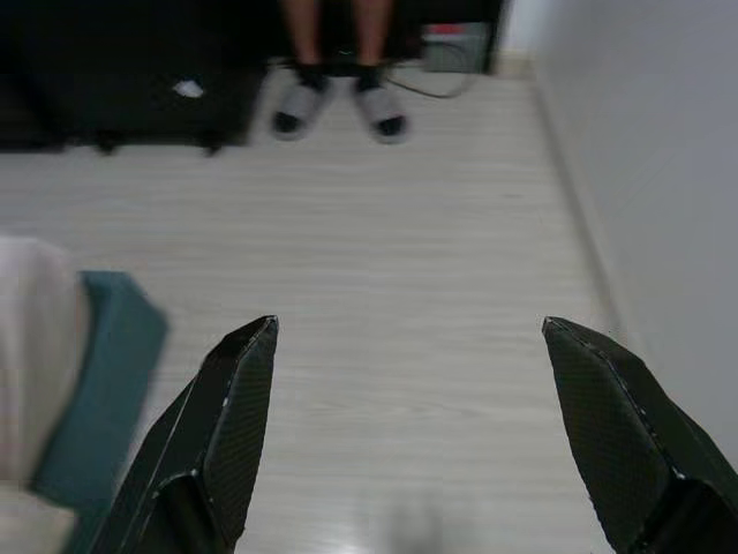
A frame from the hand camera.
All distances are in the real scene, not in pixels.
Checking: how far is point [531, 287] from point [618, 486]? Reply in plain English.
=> They're about 88.4 cm apart.
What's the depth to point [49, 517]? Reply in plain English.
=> It's 47.0 cm away.
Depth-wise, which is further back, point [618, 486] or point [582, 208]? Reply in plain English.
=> The farther one is point [582, 208].
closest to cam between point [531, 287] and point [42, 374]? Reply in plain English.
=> Point [42, 374] is closer to the camera.
